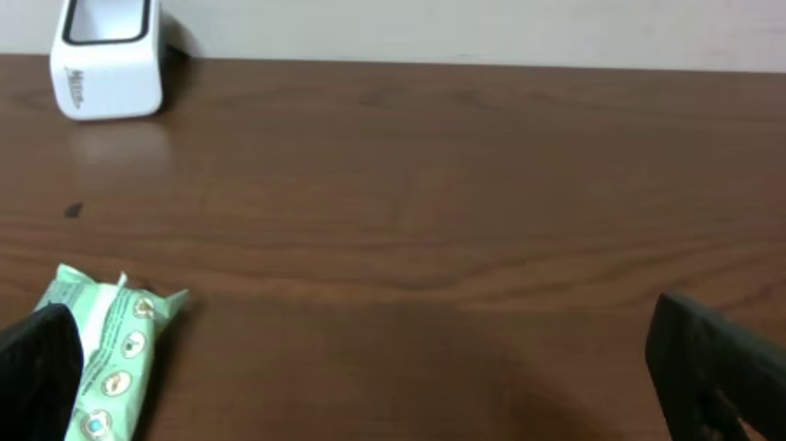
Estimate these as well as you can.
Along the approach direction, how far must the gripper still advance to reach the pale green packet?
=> 13.4 centimeters
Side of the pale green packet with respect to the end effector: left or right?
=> left
